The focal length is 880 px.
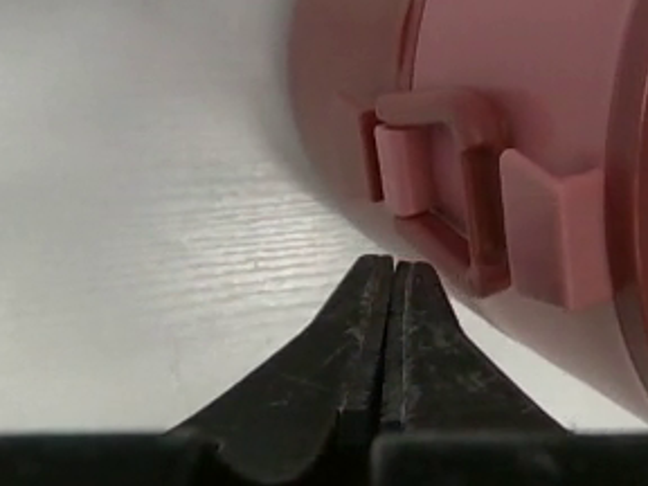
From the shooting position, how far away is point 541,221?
4.85 inches

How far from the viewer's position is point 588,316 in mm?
136

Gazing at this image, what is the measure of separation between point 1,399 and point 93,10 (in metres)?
0.11

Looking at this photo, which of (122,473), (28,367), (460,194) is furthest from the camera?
(28,367)

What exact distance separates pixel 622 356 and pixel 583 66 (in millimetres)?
45

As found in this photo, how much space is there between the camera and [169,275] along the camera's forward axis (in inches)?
10.67

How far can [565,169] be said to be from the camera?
12.6cm

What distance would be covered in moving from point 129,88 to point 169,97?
11mm

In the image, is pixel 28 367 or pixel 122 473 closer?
pixel 122 473

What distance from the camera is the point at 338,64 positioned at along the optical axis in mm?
213

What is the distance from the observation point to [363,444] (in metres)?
0.08

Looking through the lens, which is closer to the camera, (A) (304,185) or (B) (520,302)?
(B) (520,302)

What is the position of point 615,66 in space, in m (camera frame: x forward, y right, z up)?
(0.118, 0.041, 0.025)

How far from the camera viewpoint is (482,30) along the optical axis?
14.9 centimetres

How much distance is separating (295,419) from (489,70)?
0.270 ft

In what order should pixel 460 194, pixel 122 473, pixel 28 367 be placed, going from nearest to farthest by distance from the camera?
pixel 122 473, pixel 460 194, pixel 28 367

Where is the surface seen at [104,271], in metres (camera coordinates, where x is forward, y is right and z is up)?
(0.263, -0.062, -0.008)

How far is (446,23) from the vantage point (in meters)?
0.16

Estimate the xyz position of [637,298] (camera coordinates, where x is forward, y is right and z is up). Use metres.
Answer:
(0.122, 0.045, -0.008)

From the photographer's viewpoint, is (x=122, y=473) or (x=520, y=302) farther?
(x=520, y=302)

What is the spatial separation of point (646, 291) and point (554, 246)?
0.58 inches

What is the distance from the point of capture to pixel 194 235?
0.27 metres
